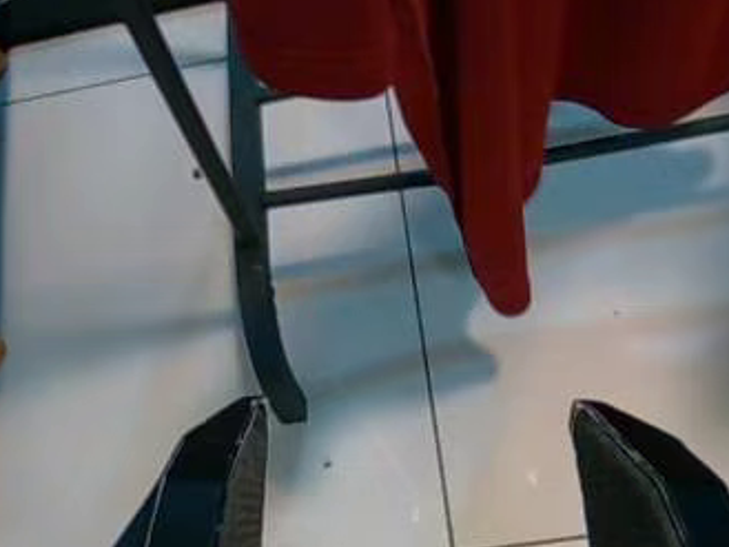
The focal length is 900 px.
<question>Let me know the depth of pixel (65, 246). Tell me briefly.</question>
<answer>The z-distance from the camera to pixel (65, 246) is 35.3 in.</answer>
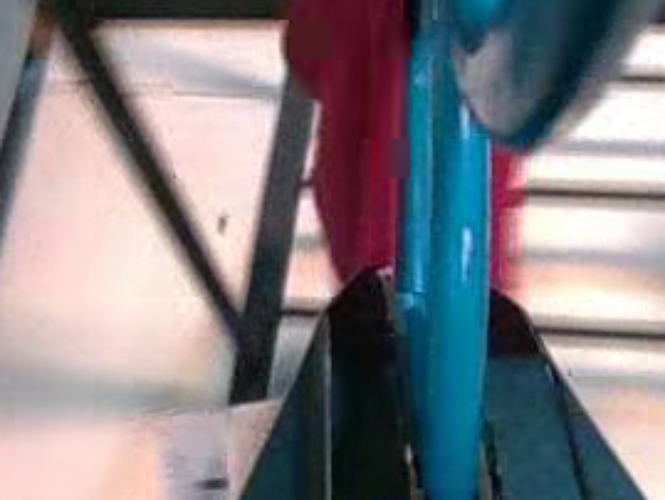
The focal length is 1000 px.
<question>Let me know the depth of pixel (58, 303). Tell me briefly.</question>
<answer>The z-distance from the camera to pixel (58, 303) is 34.9 in.</answer>
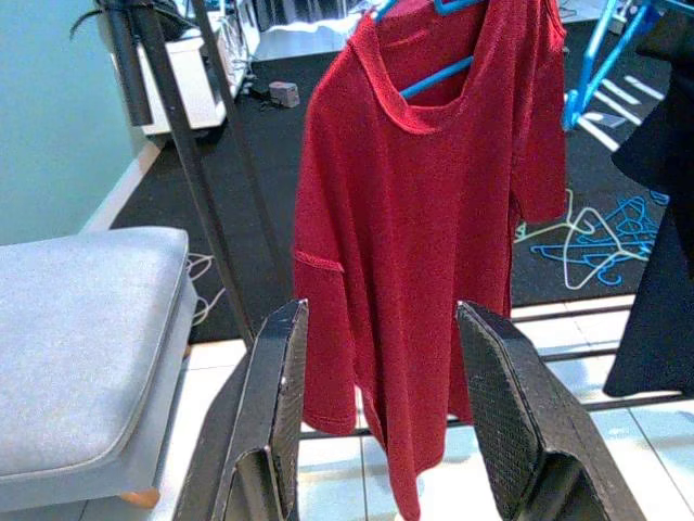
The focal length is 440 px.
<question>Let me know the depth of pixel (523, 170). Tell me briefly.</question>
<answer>The z-distance from the camera to pixel (523, 170) is 19.6 in.</answer>
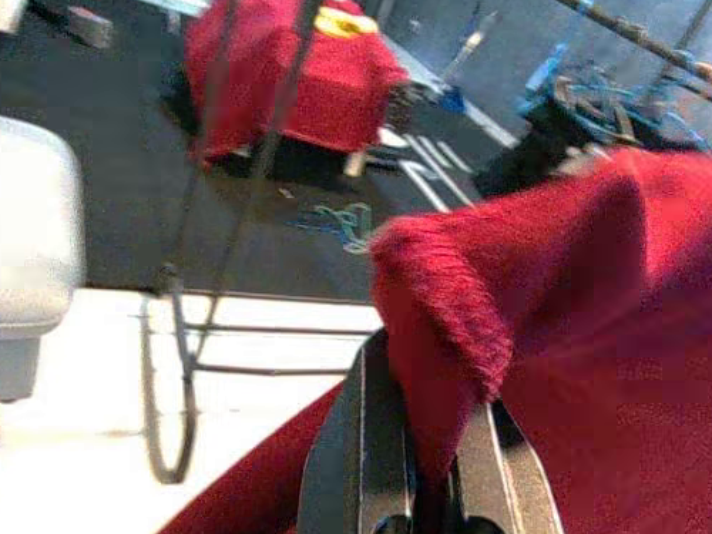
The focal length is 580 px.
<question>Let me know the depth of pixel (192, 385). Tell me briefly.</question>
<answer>The z-distance from the camera to pixel (192, 385) is 38.5 in.</answer>
